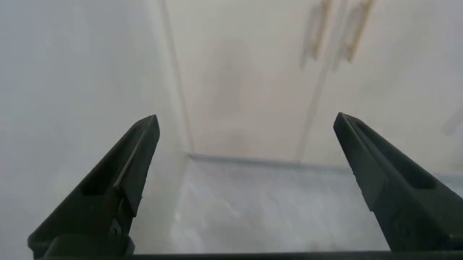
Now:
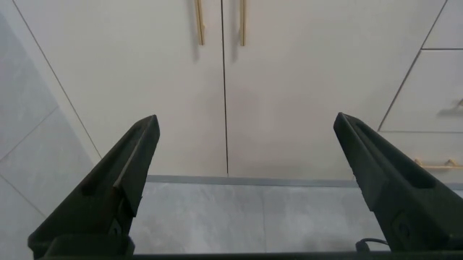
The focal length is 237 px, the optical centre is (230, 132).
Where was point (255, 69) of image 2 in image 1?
[350, 78]
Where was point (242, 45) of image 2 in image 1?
[348, 60]
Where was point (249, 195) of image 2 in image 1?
[310, 178]
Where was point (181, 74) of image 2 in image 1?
[286, 80]
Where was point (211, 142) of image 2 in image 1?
[292, 134]
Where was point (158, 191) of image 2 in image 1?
[229, 172]
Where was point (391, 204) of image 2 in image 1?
on the gripper
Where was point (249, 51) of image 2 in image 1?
[350, 64]
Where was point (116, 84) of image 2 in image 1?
[226, 86]
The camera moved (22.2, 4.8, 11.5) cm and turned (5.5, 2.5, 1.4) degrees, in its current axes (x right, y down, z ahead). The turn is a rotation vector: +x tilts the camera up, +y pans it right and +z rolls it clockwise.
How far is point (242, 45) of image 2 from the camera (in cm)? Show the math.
Same point in image 1: (348, 60)
Lens distortion: small
With the camera's turn undone = (348, 60) rotated by (-5.5, -2.5, -1.4) degrees = (331, 83)
Parallax in x = 331 − 242 = 89 px
Pixels from centre = 331 − 230 = 101 px
Depth = (focal length × move right − pixels from centre × move ahead) / parallax = (237 × 22.2 − 101 × 11.5) / 89 = (5261.4 − 1161.5) / 89 = 4099.9 / 89 = 46.1 cm
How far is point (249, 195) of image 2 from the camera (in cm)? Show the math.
Same point in image 1: (310, 178)
Lens distortion: small
With the camera's turn undone = (310, 178) rotated by (-5.5, -2.5, -1.4) degrees = (302, 199)
Parallax in x = 302 − 249 = 53 px
Pixels from centre = 302 − 230 = 72 px
Depth = (focal length × move right − pixels from centre × move ahead) / parallax = (237 × 22.2 − 72 × 11.5) / 53 = (5261.4 − 828) / 53 = 4433.4 / 53 = 83.6 cm
